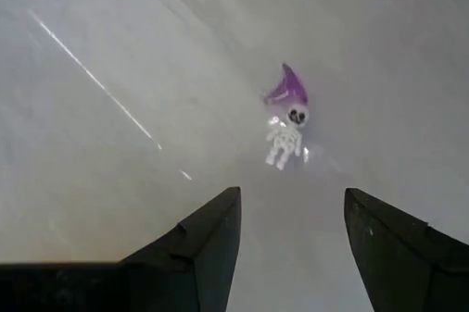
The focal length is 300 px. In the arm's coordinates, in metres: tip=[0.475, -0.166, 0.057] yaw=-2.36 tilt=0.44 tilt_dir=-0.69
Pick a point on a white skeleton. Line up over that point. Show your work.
White skeleton: at (284, 142)
Where the gripper would land: (290, 192)
Offset right in the picture ≈ -0.004 m
Offset up in the picture ≈ 0.026 m
Picture right, in the arm's axes = (cos(yaw), sin(yaw)) = (cos(-2.36), sin(-2.36)) = (-0.710, -0.704)
Picture up, in the arm's axes = (-sin(yaw), cos(yaw)) = (0.704, -0.710)
Move = offset right × picture right + offset up × picture up = -0.004 × (-0.710, -0.704) + 0.026 × (0.704, -0.710) = (0.021, -0.016) m
Target = tip + move = (0.475, -0.166) + (0.021, -0.016) = (0.496, -0.182) m
Length of the move = √(0.021² + (-0.016)²) = 0.026 m
Lined up before moving (within 0.02 m)? 0.026 ≥ 0.02, so no
